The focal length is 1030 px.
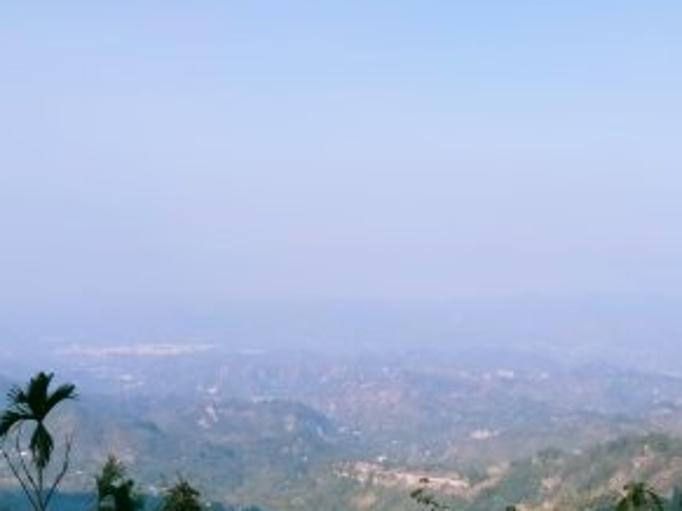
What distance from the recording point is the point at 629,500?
3.29 m

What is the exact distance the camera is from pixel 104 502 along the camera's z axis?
11.3 m

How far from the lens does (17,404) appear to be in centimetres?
1098

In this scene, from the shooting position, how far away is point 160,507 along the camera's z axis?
10305 millimetres
